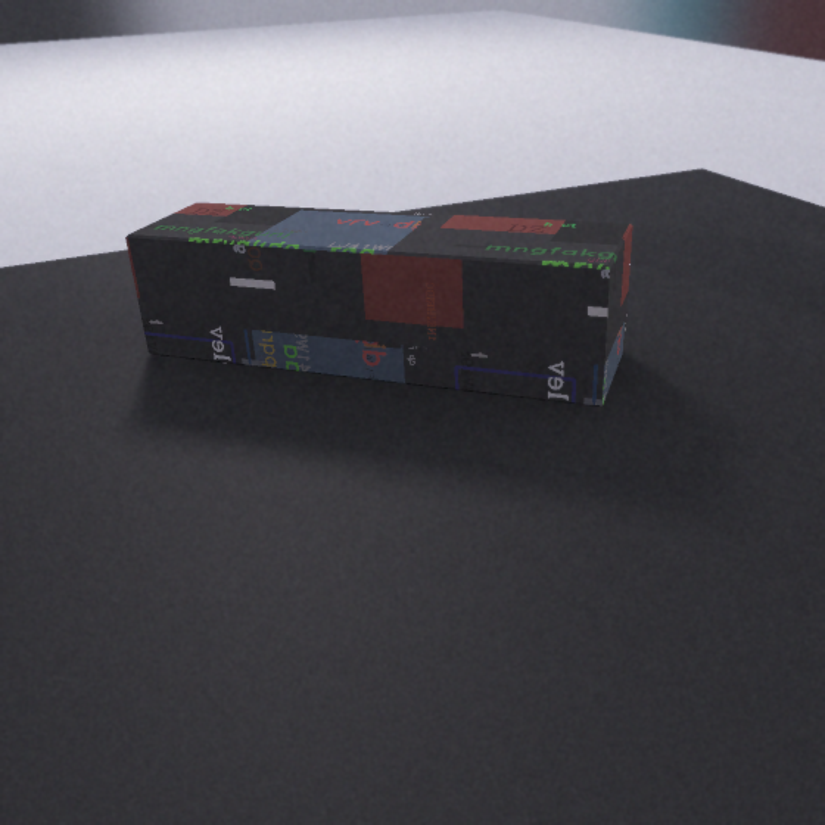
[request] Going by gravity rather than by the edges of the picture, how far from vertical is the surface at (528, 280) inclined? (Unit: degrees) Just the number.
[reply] 0
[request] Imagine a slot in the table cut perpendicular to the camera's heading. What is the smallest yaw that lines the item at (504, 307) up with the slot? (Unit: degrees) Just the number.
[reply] 20
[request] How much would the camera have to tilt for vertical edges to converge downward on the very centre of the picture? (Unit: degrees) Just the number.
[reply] 62
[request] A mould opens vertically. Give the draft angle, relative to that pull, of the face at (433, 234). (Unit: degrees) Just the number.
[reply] 90
